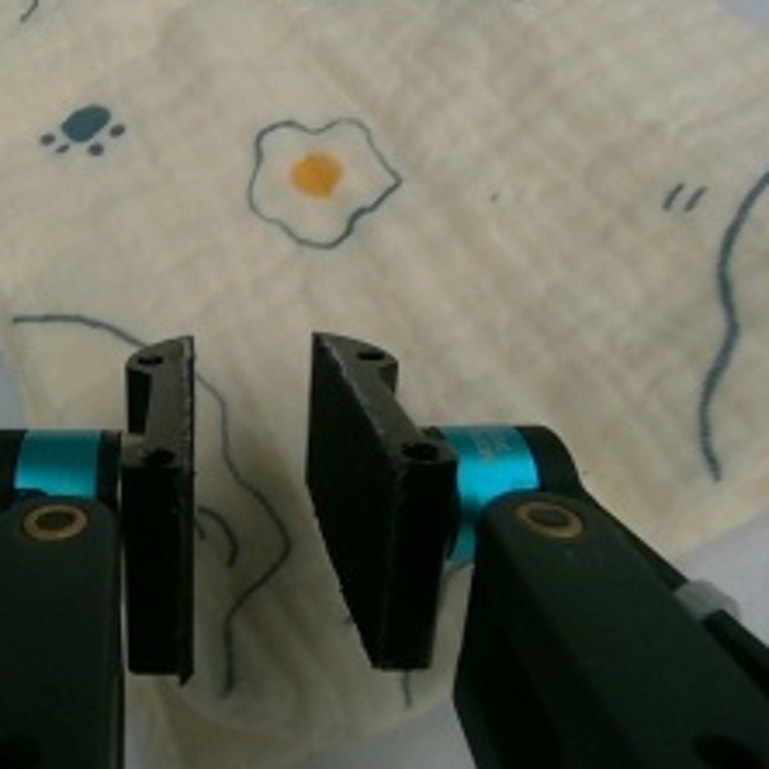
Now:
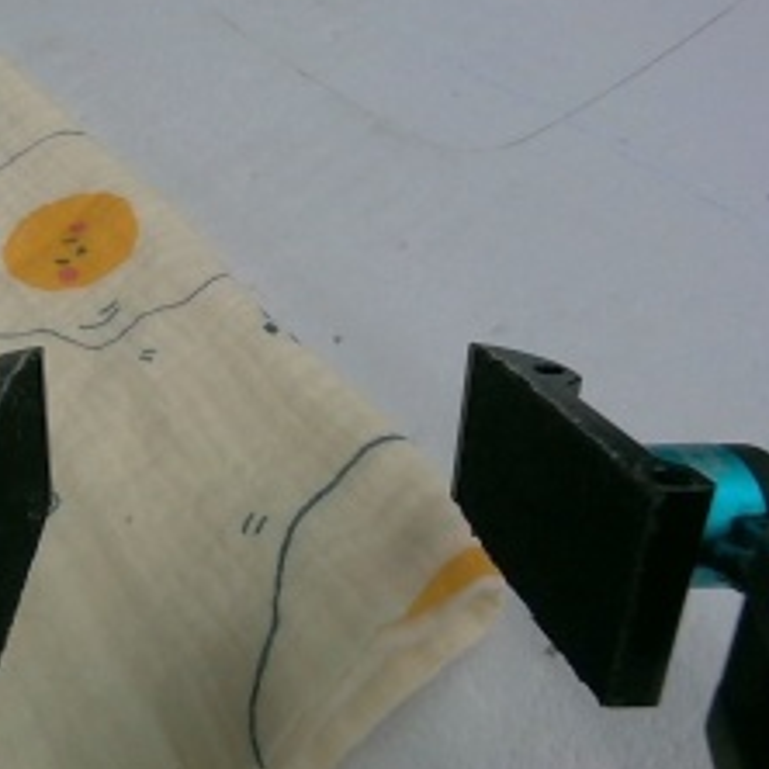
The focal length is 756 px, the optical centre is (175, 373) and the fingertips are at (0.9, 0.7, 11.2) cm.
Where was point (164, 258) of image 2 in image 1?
out of view
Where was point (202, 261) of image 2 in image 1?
out of view
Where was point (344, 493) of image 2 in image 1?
out of view
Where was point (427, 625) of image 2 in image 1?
out of view
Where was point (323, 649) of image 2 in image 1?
out of view
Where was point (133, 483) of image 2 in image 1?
[496, 154]
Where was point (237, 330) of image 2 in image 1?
out of view
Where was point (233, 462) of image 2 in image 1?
[645, 119]
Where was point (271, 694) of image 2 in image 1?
[743, 399]
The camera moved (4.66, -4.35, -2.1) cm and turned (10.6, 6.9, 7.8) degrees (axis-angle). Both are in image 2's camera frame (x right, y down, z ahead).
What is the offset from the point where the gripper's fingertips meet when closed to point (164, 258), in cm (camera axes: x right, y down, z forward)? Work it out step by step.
Match in image 1: out of view, so can't triangulate
Depth: about 19.0 cm
Right of the camera = (x - centre x) * depth / focal length = (164 - 175) * 19.0 / 756 = -0.3 cm
Down from the camera = (y - centre y) * depth / focal length = (258 - 373) * 19.0 / 756 = -2.9 cm
From the fingertips = (right, down, depth) - fingertips = (-0.3, -2.9, 19.0) - (0.9, 0.7, 11.2) = (-1.2, -3.6, 7.8) cm
Would the fingertips close on that exact spot? no
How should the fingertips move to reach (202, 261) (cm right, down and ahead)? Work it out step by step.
Match in image 1: out of view, so can't triangulate
Depth: about 18.5 cm
Right of the camera = (x - centre x) * depth / focal length = (202 - 175) * 18.5 / 756 = 0.7 cm
Down from the camera = (y - centre y) * depth / focal length = (261 - 373) * 18.5 / 756 = -2.7 cm
From the fingertips = (right, down, depth) - fingertips = (0.7, -2.7, 18.5) - (0.9, 0.7, 11.2) = (-0.2, -3.4, 7.3) cm
Would the fingertips close on that exact spot? no
